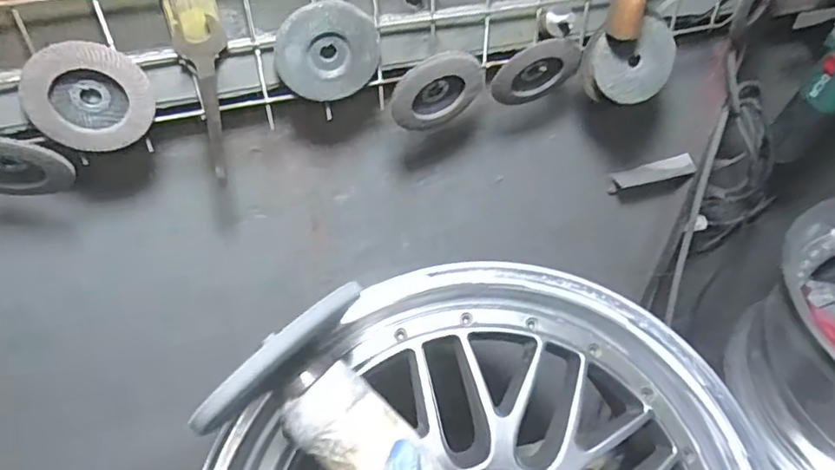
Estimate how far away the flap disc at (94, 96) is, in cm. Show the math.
Opposite edges: (18, 96), (154, 96)
Physical size ≈ 11.4 cm
Size in the image = 154 − 18 = 136 px
Focal length ≈ 580 px
Depth = focal length × physical size ÷ size in the image = 580 × 11.4 ÷ 136 = 48.6 cm
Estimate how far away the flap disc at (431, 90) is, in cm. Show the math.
Opposite edges: (393, 119), (479, 62)
Physical size ≈ 10.3 cm
Size in the image = √((479 − 393)² + (119 − 62)²) = 103 px
Depth = focal length × physical size ÷ size in the image = 580 × 10.3 ÷ 103 = 58.0 cm
